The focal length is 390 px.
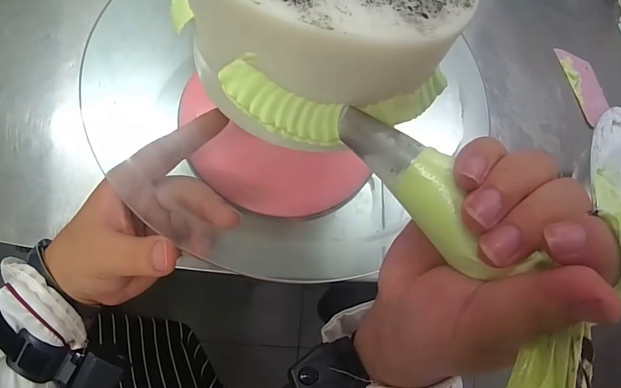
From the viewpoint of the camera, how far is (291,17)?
0.13m

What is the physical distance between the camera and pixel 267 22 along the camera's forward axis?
133 millimetres

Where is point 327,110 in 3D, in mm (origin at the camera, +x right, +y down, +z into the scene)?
(9, -37, 175)

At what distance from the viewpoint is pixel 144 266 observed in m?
0.19

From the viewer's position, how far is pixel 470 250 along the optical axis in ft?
0.43

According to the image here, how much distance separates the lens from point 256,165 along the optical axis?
0.27 metres

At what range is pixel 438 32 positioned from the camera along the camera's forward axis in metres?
0.14

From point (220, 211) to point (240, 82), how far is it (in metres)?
0.08

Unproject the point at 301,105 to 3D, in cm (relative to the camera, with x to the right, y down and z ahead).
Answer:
(-0.3, -3.9, 17.2)

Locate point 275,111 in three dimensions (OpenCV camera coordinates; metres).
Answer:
(-0.015, -0.037, 0.171)

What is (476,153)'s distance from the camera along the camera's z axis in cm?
13.9

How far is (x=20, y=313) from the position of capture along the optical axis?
200 mm

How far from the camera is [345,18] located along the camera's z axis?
0.14 metres
